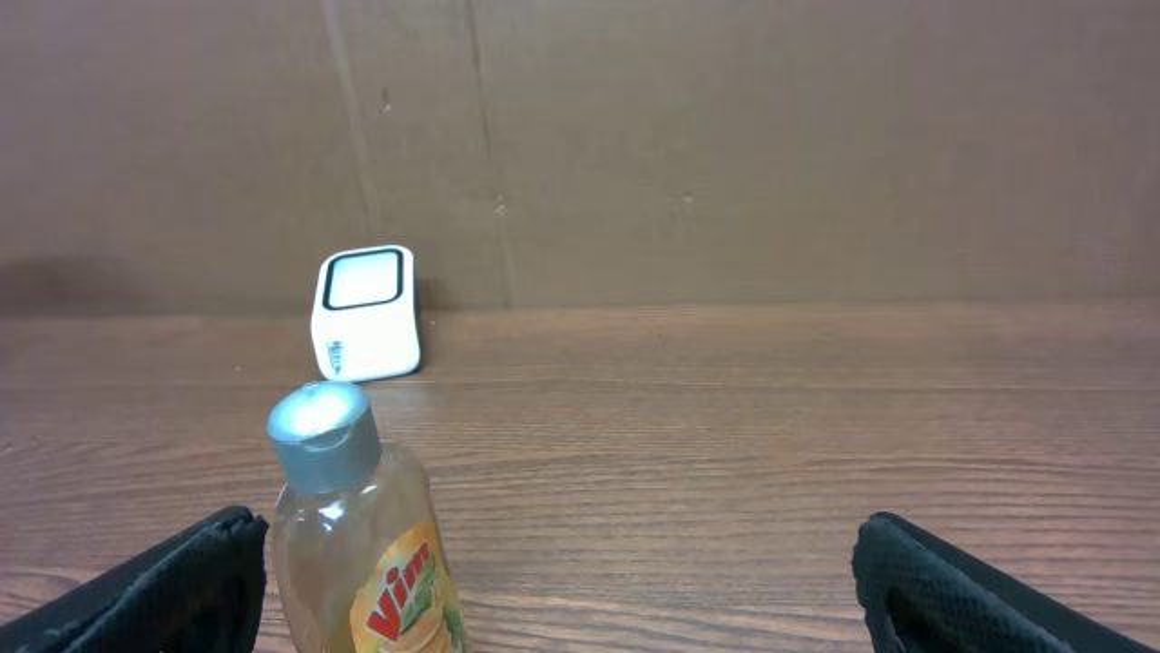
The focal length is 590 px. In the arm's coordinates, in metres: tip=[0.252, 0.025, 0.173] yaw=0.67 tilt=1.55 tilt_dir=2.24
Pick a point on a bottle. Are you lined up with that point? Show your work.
Bottle: pixel (359, 563)
Where the gripper would land if lowered straight down: below the picture
Error right in the picture ≈ -0.077 m
Error up in the picture ≈ 0.067 m
Picture right, in the arm's axes = (cos(yaw), sin(yaw)) = (cos(0.67), sin(0.67)) = (0.784, 0.621)
Picture up, in the arm's axes = (-sin(yaw), cos(yaw)) = (-0.621, 0.784)
Move = error right * picture right + error up * picture up = -0.077 * (0.784, 0.621) + 0.067 * (-0.621, 0.784) = (-0.102, 0.005) m
Goal = tip + move = (0.252, 0.025) + (-0.102, 0.005) = (0.150, 0.030) m
Length of the move = sqrt((-0.102)^2 + 0.005^2) = 0.102 m
Lined up (within 0.02 m)? 0.102 >= 0.02, so no
